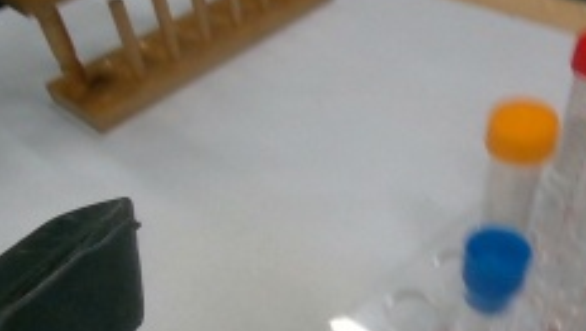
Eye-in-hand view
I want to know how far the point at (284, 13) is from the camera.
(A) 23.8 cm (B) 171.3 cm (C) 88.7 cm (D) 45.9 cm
D
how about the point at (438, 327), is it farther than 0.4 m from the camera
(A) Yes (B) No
B
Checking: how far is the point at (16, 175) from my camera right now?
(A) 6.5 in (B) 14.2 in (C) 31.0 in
B
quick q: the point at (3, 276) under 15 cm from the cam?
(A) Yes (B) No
A
